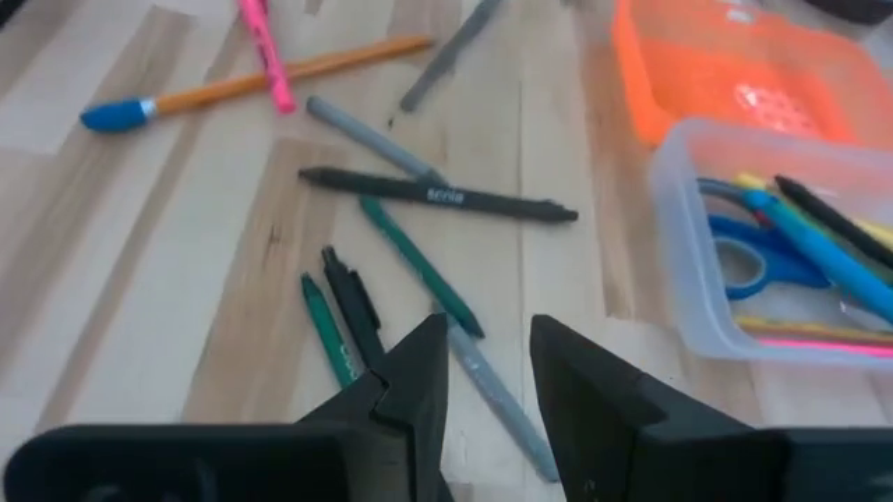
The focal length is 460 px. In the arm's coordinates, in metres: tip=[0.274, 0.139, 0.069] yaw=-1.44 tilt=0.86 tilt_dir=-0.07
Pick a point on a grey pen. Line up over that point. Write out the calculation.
Grey pen: at (487, 388)
Where the gripper would land: (424, 398)
Offset right in the image: about 0.028 m
Offset up in the image: about 0.004 m
Image right, in the arm's axes = (cos(yaw), sin(yaw)) = (cos(-1.44), sin(-1.44)) = (0.130, -0.991)
Image up, in the arm's axes = (-sin(yaw), cos(yaw)) = (0.991, 0.130)
Move = offset right * image right + offset up * image up = 0.028 * (0.130, -0.991) + 0.004 * (0.991, 0.130) = (0.008, -0.027) m
Target = tip + move = (0.274, 0.139) + (0.008, -0.027) = (0.282, 0.112) m
Distance to move = sqrt(0.008^2 + (-0.027)^2) = 0.028 m
Lined up before the move (within 0.02 m)? 0.028 >= 0.02, so no
